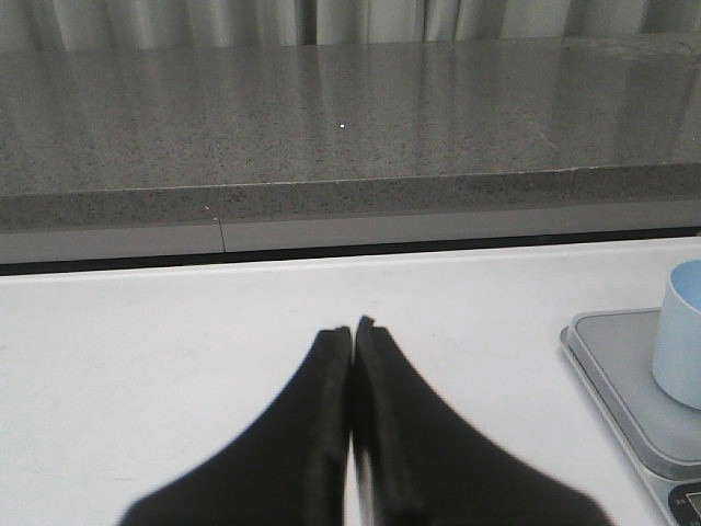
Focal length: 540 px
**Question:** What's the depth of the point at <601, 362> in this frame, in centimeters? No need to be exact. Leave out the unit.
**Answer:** 41

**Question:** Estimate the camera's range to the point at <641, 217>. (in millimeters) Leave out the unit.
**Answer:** 615

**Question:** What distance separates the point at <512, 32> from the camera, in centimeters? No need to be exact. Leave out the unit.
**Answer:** 114

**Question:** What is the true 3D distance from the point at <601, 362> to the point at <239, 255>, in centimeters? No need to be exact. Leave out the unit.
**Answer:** 38

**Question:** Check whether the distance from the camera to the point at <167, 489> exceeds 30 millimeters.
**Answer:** yes

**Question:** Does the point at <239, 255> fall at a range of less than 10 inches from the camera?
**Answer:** no

